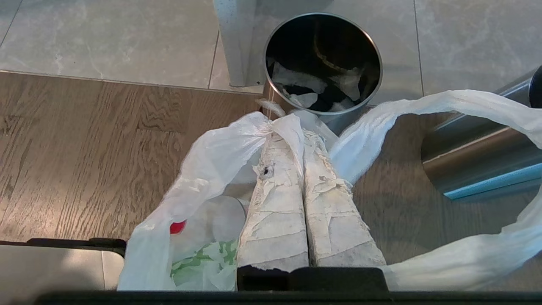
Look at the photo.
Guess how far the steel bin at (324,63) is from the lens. 571 millimetres or so.
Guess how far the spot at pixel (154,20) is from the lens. 842 millimetres or so.
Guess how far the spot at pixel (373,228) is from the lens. 690 millimetres or so.
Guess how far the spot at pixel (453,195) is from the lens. 713 millimetres or so.
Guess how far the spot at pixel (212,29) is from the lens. 840 millimetres or so.
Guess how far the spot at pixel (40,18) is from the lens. 830 millimetres or so.
